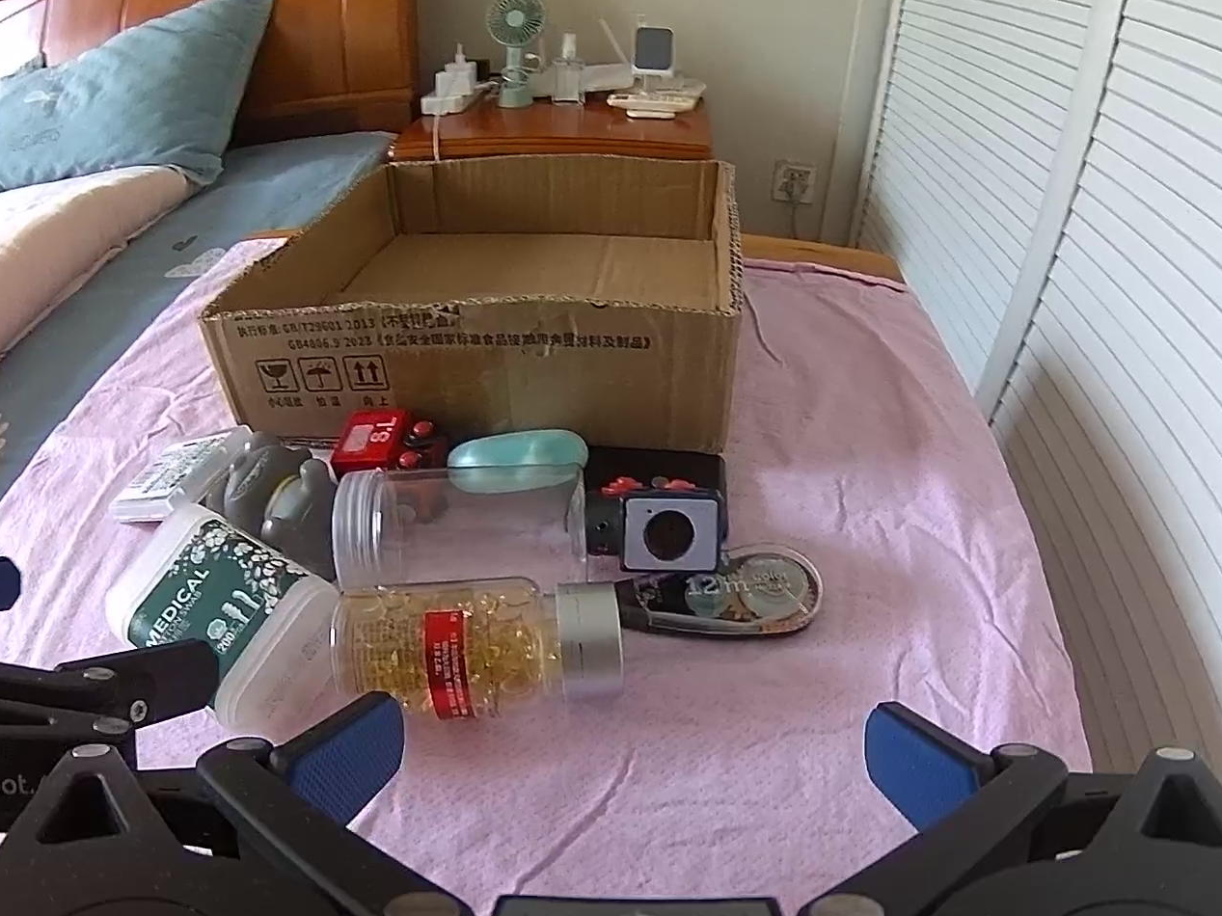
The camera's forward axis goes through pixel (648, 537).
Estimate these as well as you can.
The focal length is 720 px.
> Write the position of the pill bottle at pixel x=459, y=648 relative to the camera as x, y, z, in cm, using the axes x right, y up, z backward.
(-5.3, -3.3, -21.1)
